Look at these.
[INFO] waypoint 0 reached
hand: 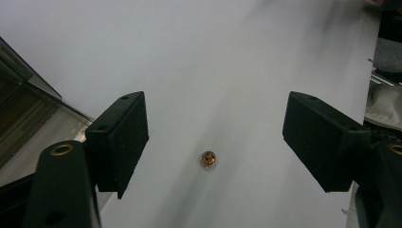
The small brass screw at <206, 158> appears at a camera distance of 17.0 cm.
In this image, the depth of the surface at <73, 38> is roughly 21.4 cm.
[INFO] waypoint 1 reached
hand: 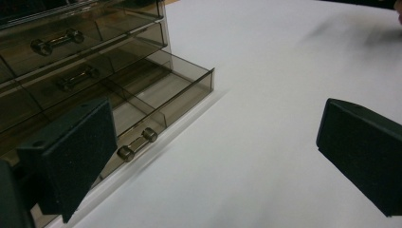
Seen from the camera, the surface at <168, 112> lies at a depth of 19.4 cm.
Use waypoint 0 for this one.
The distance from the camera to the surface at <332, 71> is 23.3 cm.
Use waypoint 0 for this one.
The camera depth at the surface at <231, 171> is 17.3 cm.
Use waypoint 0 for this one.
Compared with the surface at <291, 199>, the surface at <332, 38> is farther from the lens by 9.0 cm.
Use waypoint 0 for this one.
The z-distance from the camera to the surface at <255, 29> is 24.9 cm.
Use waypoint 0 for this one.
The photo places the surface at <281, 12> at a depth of 26.8 cm.
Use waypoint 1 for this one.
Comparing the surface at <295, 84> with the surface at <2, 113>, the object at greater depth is the surface at <295, 84>.
